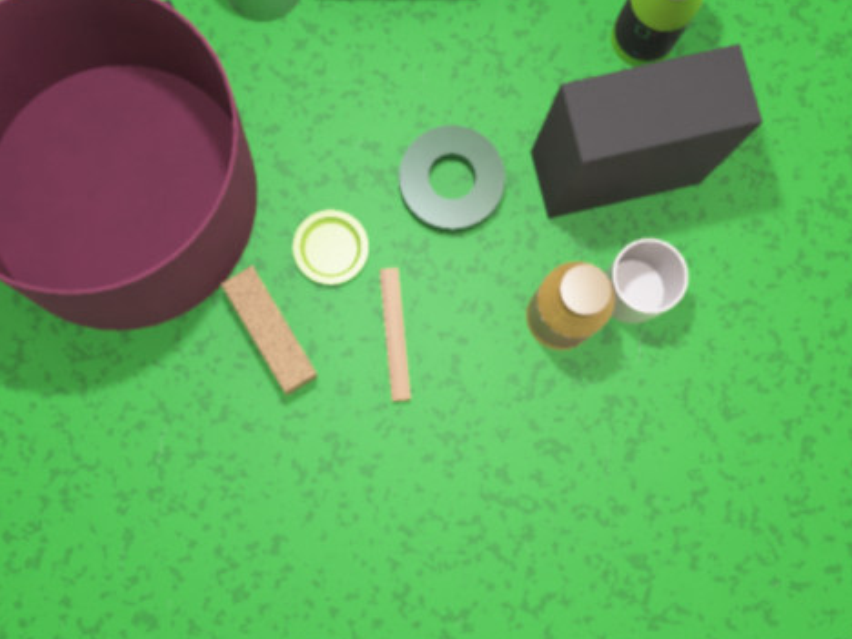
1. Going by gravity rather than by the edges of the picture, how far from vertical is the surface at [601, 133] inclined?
roughly 90 degrees
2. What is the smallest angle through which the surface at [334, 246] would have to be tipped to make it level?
roughly 0 degrees
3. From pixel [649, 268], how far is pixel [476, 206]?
roughly 12 centimetres
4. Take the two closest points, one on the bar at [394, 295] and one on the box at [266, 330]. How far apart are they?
roughly 5 centimetres
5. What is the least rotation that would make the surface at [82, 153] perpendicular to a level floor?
roughly 90 degrees
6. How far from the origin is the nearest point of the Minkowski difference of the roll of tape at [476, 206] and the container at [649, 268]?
roughly 8 centimetres
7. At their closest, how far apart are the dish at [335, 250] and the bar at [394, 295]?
roughly 1 centimetre
